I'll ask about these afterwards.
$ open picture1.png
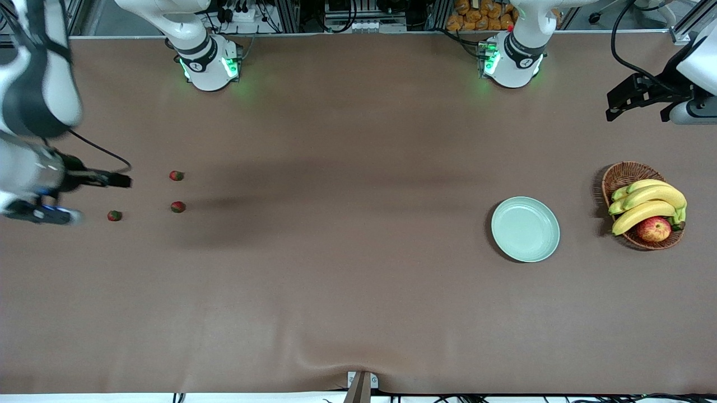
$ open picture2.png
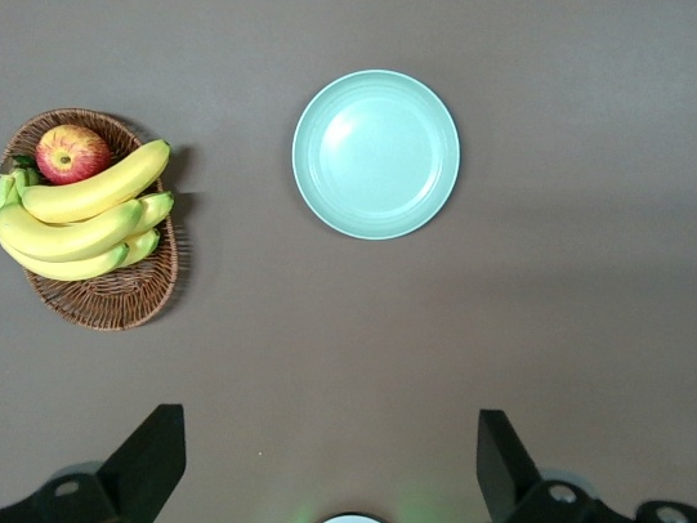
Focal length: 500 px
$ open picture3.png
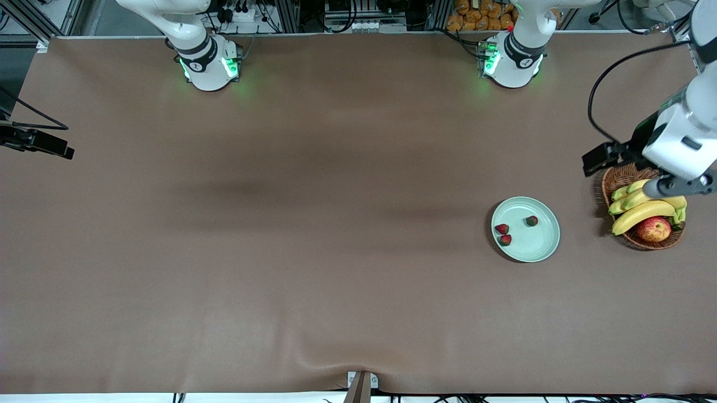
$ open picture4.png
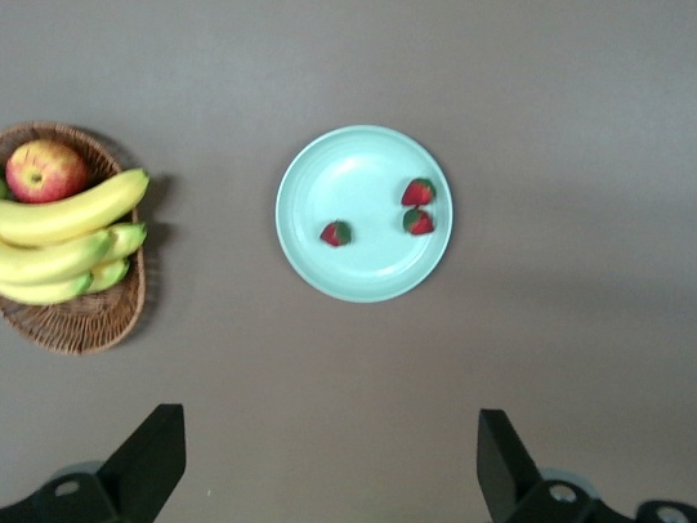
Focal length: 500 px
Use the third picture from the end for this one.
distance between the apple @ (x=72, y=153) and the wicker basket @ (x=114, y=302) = 202 mm
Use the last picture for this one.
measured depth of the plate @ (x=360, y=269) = 592 mm
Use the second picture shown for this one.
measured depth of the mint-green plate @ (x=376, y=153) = 605 mm
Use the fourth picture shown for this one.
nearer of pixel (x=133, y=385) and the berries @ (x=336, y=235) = the berries @ (x=336, y=235)
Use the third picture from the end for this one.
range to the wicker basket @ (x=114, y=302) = 667 mm
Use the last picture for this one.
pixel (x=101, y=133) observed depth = 588 mm
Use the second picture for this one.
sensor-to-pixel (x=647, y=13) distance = 554 mm
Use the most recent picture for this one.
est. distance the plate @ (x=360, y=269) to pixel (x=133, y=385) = 343 mm
